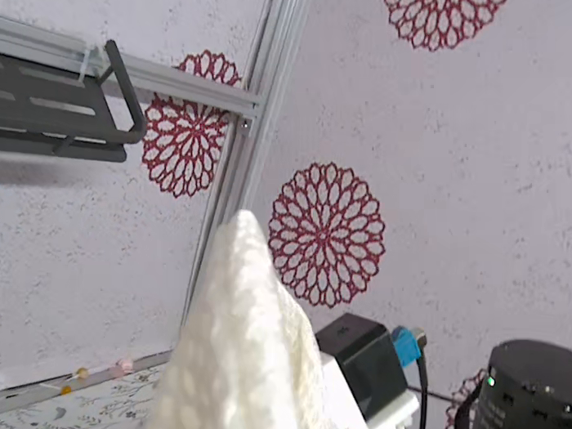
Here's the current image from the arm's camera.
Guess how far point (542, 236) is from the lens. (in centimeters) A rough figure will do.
Roughly 67 cm from the viewpoint.
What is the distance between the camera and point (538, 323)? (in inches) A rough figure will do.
It's about 26 in away.
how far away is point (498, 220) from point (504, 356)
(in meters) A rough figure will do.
Around 0.47 m, point to point.
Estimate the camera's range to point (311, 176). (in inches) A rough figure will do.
Its depth is about 33 in.
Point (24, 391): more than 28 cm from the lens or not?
yep
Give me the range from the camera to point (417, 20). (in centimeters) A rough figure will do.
I'd estimate 76 cm.
